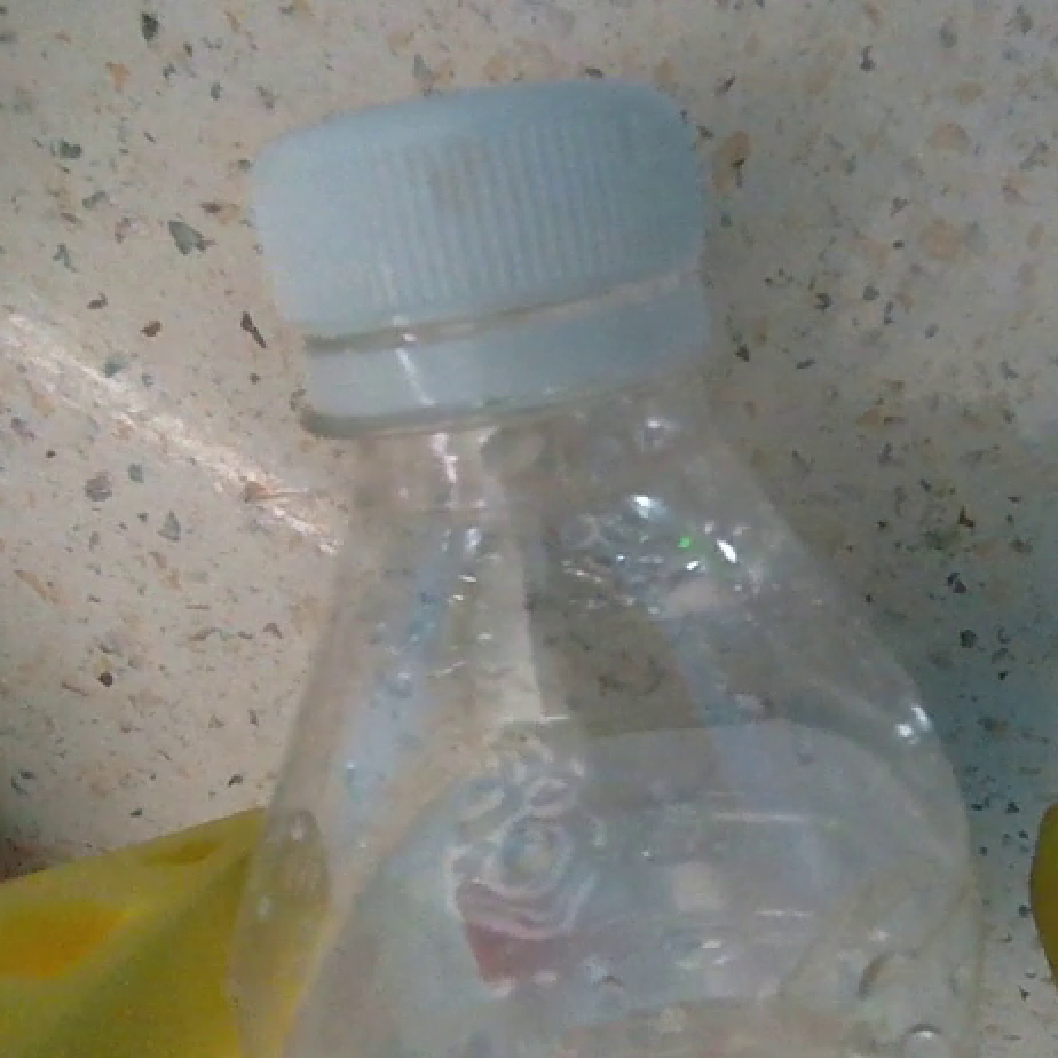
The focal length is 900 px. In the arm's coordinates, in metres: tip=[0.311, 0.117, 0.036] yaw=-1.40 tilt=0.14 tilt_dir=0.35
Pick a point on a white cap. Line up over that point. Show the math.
White cap: at (484, 246)
Going straight down, the gripper lands at: (676, 850)
Gap right in the picture ≈ -0.013 m
Gap up in the picture ≈ 0.060 m
Picture right, in the arm's axes = (cos(yaw), sin(yaw)) = (cos(-1.40), sin(-1.40)) = (0.170, -0.985)
Picture up, in the arm's axes = (-sin(yaw), cos(yaw)) = (0.985, 0.170)
Move = gap right · picture right + gap up · picture up = -0.013 · (0.170, -0.985) + 0.060 · (0.985, 0.170) = (0.057, 0.023) m
Goal = tip + move = (0.311, 0.117) + (0.057, 0.023) = (0.368, 0.140) m
Length of the move = √(0.057² + 0.023²) = 0.061 m
Lined up to begin with (within 0.02 m)? 0.061 ≥ 0.02, so no
